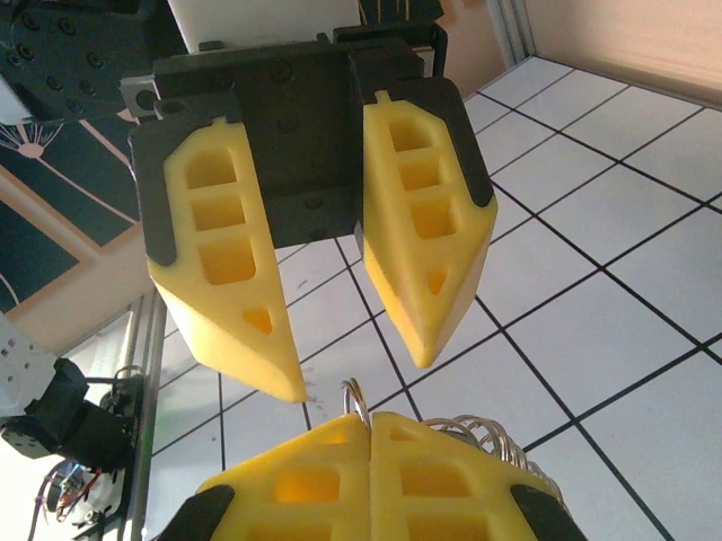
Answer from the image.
quick check: the surface at (323, 33) or the surface at (586, 187) closer to cam?
the surface at (323, 33)

What's the range from the camera to the surface at (76, 266) in cm?
72.8 cm

Give me the range from the camera to the surface at (445, 405). (Unit: cm)
37.1 cm

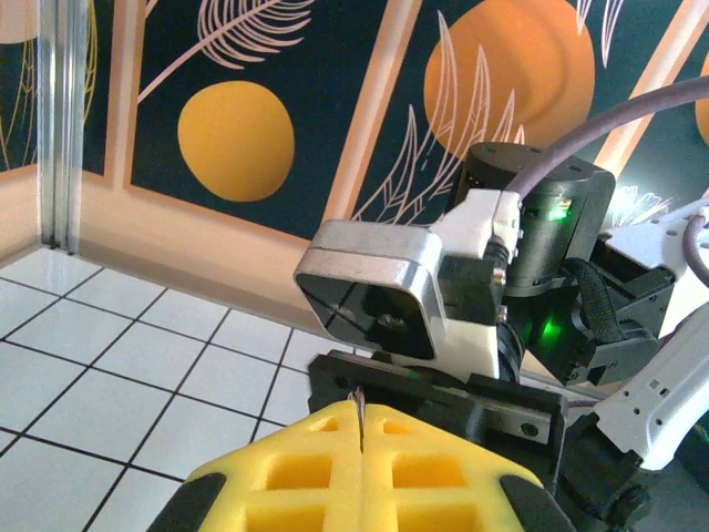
quick check: the surface at (131, 308) or the surface at (136, 202) closer to cam?
the surface at (131, 308)

What's the range from the camera to the surface at (428, 167) in cm?
65.1 cm

Give me the range from the camera to the surface at (617, 510). (Unit: cm)
40.7 cm

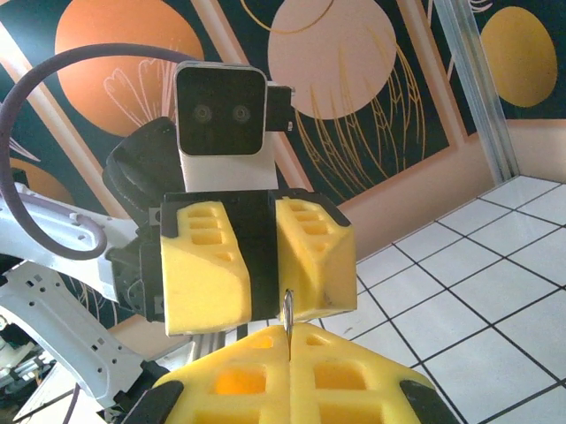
quick check: the surface at (485, 188) or the surface at (43, 132) closer to cam?
the surface at (43, 132)

What's the range from the camera to the surface at (216, 383) in cm?
6.8 cm

Give me the range from the camera to the surface at (332, 101). (Unit: cm)
70.4 cm

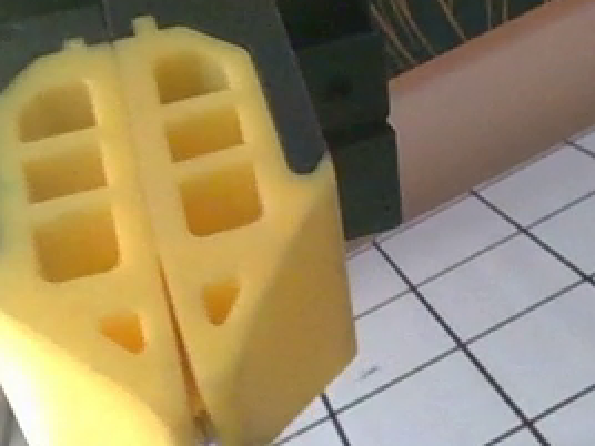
quick check: the surface at (32, 384) or the surface at (267, 23) closer to cam?
the surface at (32, 384)

What's the range from the camera to the surface at (203, 282) in cm?
10.8 cm

Give me the range from the camera to the surface at (163, 298). (Unit: cm)
10.8 cm

